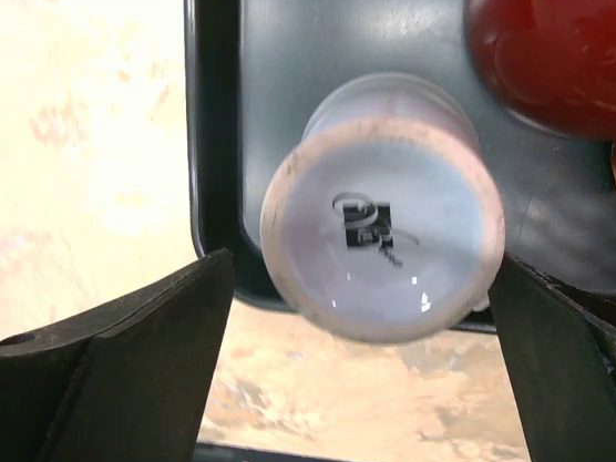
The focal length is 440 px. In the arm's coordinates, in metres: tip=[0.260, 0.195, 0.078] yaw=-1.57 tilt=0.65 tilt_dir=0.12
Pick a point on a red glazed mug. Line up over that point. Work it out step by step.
Red glazed mug: at (564, 36)
Spot straight below the gripper: (359, 259)
Offset right in the image ≈ 0.063 m
Offset up in the image ≈ 0.072 m
Image right, in the arm's axes = (cos(yaw), sin(yaw)) = (cos(-1.57), sin(-1.57)) = (0.001, -1.000)
Image up, in the arm's axes = (-sin(yaw), cos(yaw)) = (1.000, 0.001)
Move = offset right * image right + offset up * image up = 0.063 * (0.001, -1.000) + 0.072 * (1.000, 0.001) = (0.072, -0.063) m
Goal = tip + move = (0.260, 0.195) + (0.072, -0.063) = (0.332, 0.132) m
Length of the move = sqrt(0.072^2 + (-0.063)^2) = 0.096 m
Lined up already (within 0.02 m)? 0.096 >= 0.02, so no
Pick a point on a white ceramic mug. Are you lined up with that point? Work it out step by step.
White ceramic mug: at (382, 227)
Spot straight below the gripper: (359, 259)
Offset right in the image ≈ 0.009 m
Offset up in the image ≈ 0.018 m
Image right, in the arm's axes = (cos(yaw), sin(yaw)) = (cos(-1.57), sin(-1.57)) = (0.001, -1.000)
Image up, in the arm's axes = (-sin(yaw), cos(yaw)) = (1.000, 0.001)
Move = offset right * image right + offset up * image up = 0.009 * (0.001, -1.000) + 0.018 * (1.000, 0.001) = (0.018, -0.009) m
Goal = tip + move = (0.260, 0.195) + (0.018, -0.009) = (0.278, 0.186) m
Length of the move = sqrt(0.018^2 + (-0.009)^2) = 0.02012 m
Lined up (within 0.02 m)? 0.02012 >= 0.02, so no
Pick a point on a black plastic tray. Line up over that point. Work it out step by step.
Black plastic tray: at (334, 23)
Spot straight below the gripper: (359, 259)
Offset right in the image ≈ -0.018 m
Offset up in the image ≈ 0.086 m
Image right, in the arm's axes = (cos(yaw), sin(yaw)) = (cos(-1.57), sin(-1.57)) = (0.001, -1.000)
Image up, in the arm's axes = (-sin(yaw), cos(yaw)) = (1.000, 0.001)
Move = offset right * image right + offset up * image up = -0.018 * (0.001, -1.000) + 0.086 * (1.000, 0.001) = (0.086, 0.018) m
Goal = tip + move = (0.260, 0.195) + (0.086, 0.018) = (0.346, 0.213) m
Length of the move = sqrt(0.086^2 + 0.018^2) = 0.088 m
Lined up already (within 0.02 m)? 0.088 >= 0.02, so no
